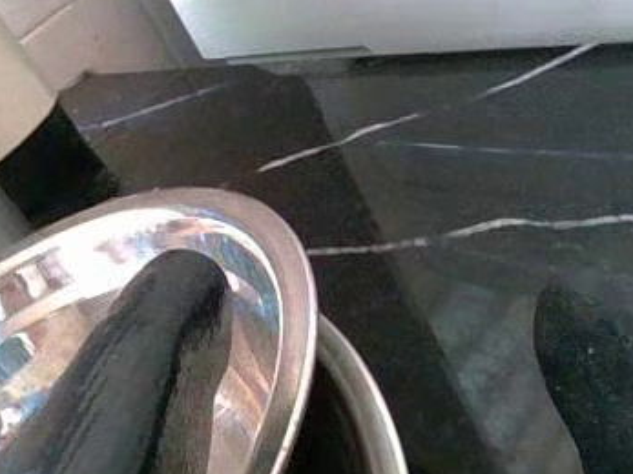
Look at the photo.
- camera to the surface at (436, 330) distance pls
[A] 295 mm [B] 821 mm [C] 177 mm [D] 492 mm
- C
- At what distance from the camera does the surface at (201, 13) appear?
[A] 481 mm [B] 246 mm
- A
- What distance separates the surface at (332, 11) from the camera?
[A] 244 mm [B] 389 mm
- B
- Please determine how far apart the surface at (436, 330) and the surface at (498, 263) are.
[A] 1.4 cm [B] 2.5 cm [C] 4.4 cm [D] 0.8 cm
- B
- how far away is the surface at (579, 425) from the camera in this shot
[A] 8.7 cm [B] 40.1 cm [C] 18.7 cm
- A
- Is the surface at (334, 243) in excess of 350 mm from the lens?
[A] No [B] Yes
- A
